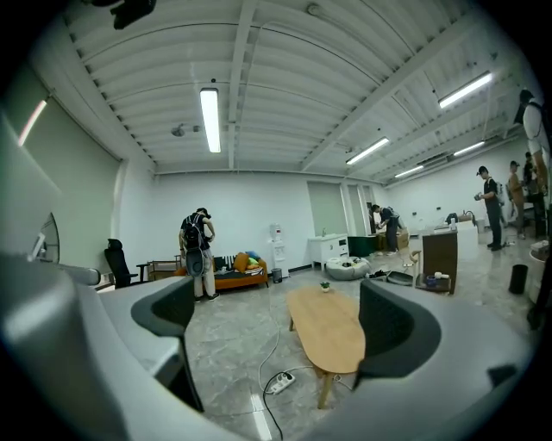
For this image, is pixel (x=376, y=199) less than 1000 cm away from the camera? yep
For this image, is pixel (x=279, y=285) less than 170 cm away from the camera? nope
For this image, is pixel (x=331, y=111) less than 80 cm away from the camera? nope
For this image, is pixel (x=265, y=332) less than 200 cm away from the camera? yep
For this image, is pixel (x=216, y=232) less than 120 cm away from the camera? nope
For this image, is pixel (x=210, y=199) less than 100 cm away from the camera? nope
